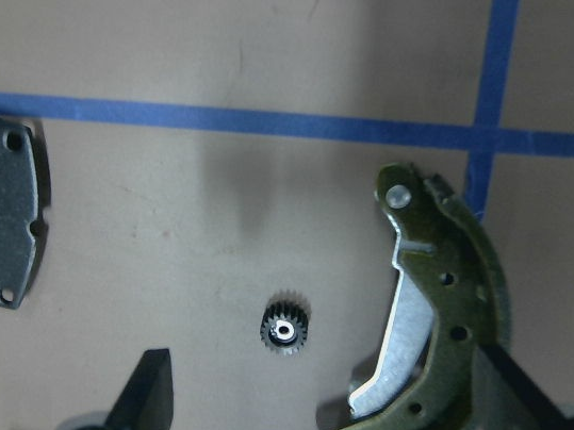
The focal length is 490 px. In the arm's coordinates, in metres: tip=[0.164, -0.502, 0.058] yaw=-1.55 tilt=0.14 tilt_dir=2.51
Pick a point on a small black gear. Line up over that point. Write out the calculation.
Small black gear: at (285, 321)
Where the gripper would land: (321, 275)
Error right in the picture ~ -0.015 m
Error up in the picture ~ -0.019 m
Picture right, in the arm's axes = (cos(yaw), sin(yaw)) = (cos(-1.55), sin(-1.55)) = (0.021, -1.000)
Picture up, in the arm's axes = (-sin(yaw), cos(yaw)) = (1.000, 0.021)
Move = error right * picture right + error up * picture up = -0.015 * (0.021, -1.000) + (-0.019) * (1.000, 0.021) = (-0.019, 0.015) m
New position = tip + move = (0.164, -0.502) + (-0.019, 0.015) = (0.145, -0.487) m
Distance to move = sqrt((-0.019)**2 + 0.015**2) = 0.024 m
Lined up before moving (within 0.02 m)? 0.024 >= 0.02, so no
